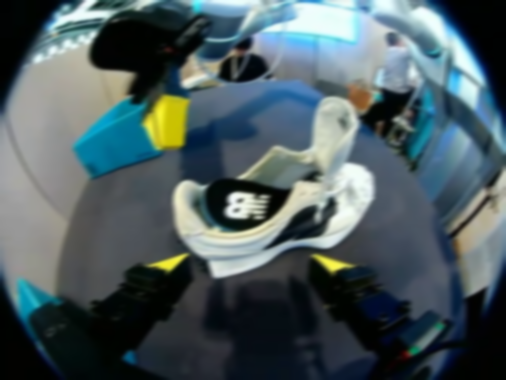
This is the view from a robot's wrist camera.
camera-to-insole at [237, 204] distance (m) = 0.16
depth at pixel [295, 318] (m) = 0.15
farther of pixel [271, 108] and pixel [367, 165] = pixel [271, 108]
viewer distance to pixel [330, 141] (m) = 0.15
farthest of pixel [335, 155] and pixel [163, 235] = pixel [163, 235]
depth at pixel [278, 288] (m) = 0.18
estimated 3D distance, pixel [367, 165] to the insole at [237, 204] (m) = 0.33
